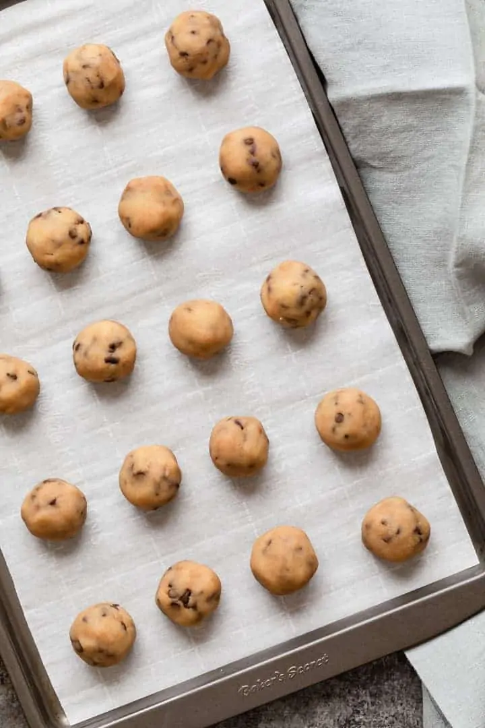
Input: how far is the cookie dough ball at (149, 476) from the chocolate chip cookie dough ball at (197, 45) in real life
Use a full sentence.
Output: The chocolate chip cookie dough ball at (197, 45) and the cookie dough ball at (149, 476) sit about 251 millimetres from each other.
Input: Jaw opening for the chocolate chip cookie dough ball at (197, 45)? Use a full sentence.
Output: A grasp on the chocolate chip cookie dough ball at (197, 45) requires a jaw opening of about 34 millimetres.
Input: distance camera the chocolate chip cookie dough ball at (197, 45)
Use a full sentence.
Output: As far as I can tell, the chocolate chip cookie dough ball at (197, 45) is 826 millimetres from the camera.
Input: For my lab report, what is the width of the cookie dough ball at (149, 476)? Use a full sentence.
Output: Side to side, the width of the cookie dough ball at (149, 476) is about 38 millimetres.
